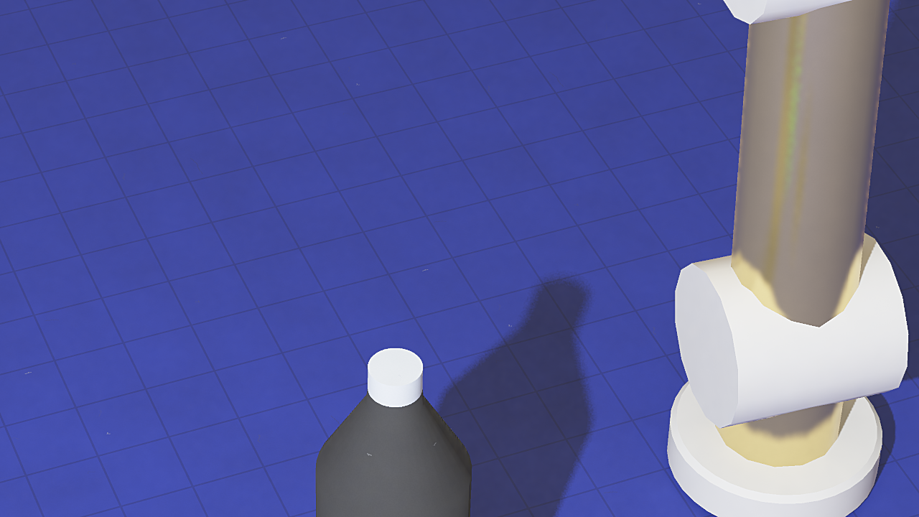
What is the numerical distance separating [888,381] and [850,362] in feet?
0.130

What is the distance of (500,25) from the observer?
2.323 metres

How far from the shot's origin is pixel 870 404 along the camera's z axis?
1957 millimetres

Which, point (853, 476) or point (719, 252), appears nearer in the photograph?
point (853, 476)

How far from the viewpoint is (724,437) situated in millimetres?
1921

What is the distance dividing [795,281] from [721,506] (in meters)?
0.184

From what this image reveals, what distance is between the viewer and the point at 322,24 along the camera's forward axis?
231.9cm

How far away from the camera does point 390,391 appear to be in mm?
1562

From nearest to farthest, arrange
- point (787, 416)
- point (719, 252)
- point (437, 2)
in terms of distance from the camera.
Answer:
point (787, 416) → point (719, 252) → point (437, 2)

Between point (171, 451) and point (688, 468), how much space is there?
34.9 centimetres

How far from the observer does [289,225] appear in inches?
83.95

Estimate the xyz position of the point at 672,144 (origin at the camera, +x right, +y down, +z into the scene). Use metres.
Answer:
(0.163, -0.087, 2.215)

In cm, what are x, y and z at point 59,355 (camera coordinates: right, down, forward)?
(-28.0, 6.8, 202.2)

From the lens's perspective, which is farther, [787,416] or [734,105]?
[734,105]

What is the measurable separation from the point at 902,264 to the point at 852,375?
287mm

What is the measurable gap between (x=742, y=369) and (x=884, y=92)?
1.700 feet

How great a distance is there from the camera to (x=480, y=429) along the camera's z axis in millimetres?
1977

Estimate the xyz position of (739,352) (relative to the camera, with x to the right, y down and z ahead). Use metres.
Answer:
(0.176, 0.059, 1.817)

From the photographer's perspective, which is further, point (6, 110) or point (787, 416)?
point (6, 110)

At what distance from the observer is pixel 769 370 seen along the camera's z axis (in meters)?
1.825

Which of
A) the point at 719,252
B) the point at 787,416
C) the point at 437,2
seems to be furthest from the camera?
the point at 437,2

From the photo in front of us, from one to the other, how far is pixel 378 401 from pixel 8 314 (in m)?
0.556

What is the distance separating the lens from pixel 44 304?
206.1cm
